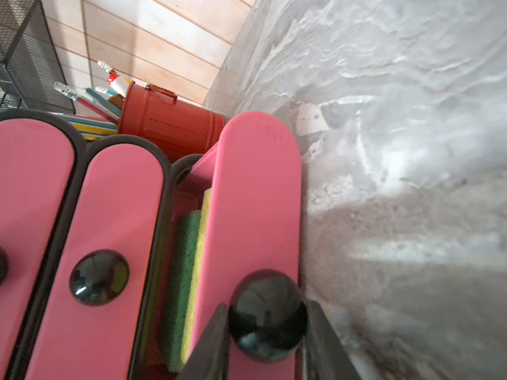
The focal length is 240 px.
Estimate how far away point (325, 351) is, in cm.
6.7
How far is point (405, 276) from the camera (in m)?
0.082
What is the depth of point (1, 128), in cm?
15.5
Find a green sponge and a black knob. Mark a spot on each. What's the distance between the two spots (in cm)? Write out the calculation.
Green sponge: pixel (180, 269), depth ≈ 18.6 cm
Black knob: pixel (267, 314), depth ≈ 8.2 cm
Gap in the image plane ≈ 7.1 cm
Depth gap = 18.6 - 8.2 = 10.4 cm
Total distance = sqrt(gap in the image plane^2 + depth gap^2) = sqrt(7.1^2 + 10.4^2) = 12.6 cm
